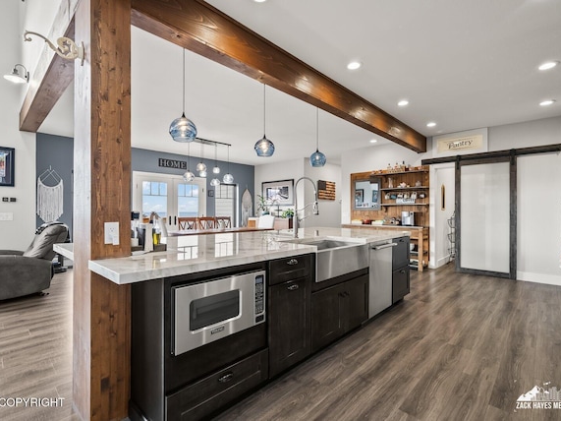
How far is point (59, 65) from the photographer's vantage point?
2.63 m

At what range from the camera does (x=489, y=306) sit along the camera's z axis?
3704 mm

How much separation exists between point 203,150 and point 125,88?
5976 millimetres

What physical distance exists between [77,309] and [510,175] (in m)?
6.29

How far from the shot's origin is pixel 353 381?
2.05 m

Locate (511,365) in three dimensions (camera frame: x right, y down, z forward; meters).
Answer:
(1.76, 1.18, 2.29)

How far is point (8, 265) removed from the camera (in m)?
3.59

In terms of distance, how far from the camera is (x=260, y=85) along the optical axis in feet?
11.8

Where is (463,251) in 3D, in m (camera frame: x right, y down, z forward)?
(3.47, 0.78, 5.71)

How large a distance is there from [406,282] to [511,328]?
3.57ft

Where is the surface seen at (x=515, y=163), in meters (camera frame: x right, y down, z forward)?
(3.97, -0.79, 5.10)

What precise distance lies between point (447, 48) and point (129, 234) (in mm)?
3146

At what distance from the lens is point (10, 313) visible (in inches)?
128

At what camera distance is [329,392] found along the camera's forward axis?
191cm

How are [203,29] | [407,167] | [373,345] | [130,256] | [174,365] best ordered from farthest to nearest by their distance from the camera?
[407,167] → [373,345] → [203,29] → [130,256] → [174,365]

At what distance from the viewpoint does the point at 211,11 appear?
7.29 ft

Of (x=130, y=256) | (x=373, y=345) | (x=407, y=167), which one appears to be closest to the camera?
(x=130, y=256)

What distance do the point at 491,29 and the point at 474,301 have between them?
313 centimetres

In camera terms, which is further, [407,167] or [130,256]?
[407,167]

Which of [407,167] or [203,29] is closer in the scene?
[203,29]

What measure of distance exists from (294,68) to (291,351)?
2.57m

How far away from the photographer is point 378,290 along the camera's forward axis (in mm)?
3193

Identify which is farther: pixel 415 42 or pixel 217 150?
pixel 217 150
